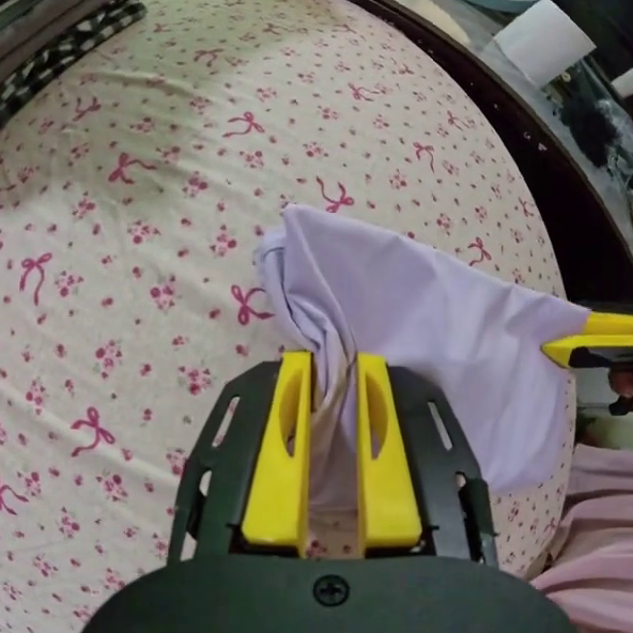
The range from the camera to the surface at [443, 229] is 10.5 inches.
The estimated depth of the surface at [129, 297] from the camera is 7.1 inches.
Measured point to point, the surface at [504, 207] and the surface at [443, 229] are 4.8 inches apart.
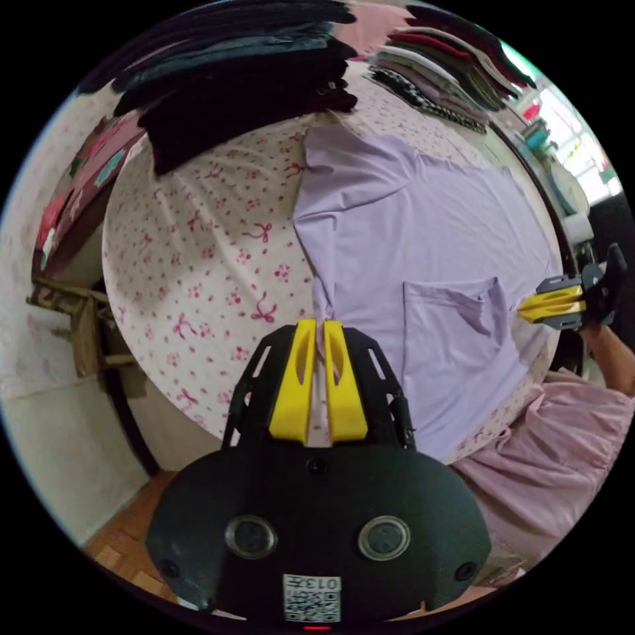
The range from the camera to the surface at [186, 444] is 7.3 inches.
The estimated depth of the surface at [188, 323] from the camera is 7.5 inches.
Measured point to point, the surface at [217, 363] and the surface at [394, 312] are 8.3 inches apart.
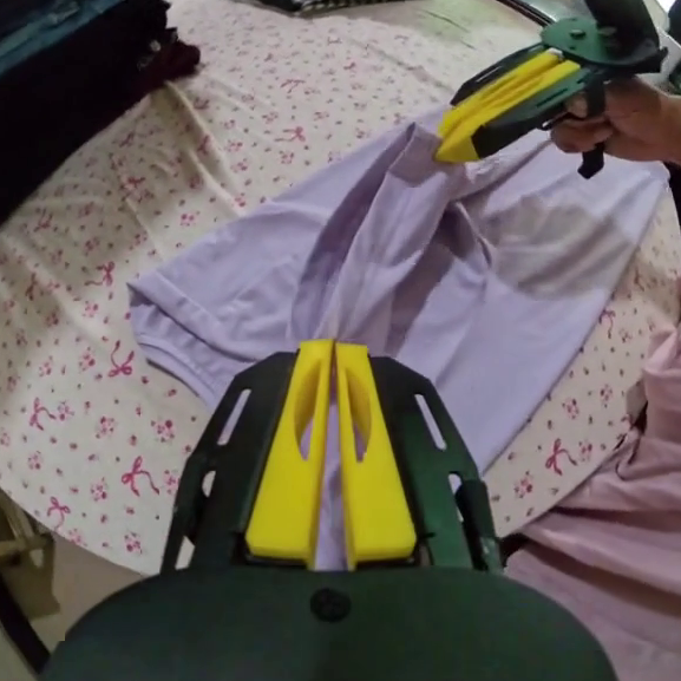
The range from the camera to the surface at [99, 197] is 11.6 inches.
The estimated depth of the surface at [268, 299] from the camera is 10.3 inches.
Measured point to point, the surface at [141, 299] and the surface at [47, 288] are 5.5 inches apart.
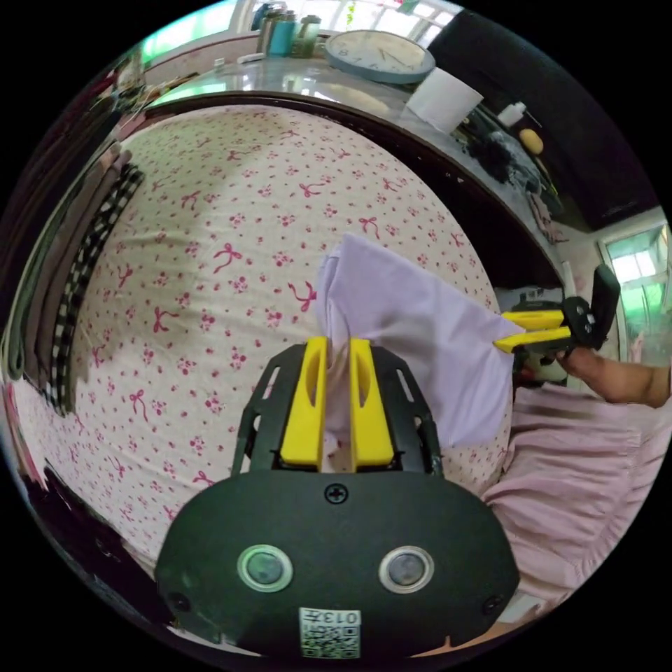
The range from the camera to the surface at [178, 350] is 6.7 inches.
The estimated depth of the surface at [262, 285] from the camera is 7.8 inches.
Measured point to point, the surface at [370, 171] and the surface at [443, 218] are 5.7 inches apart.
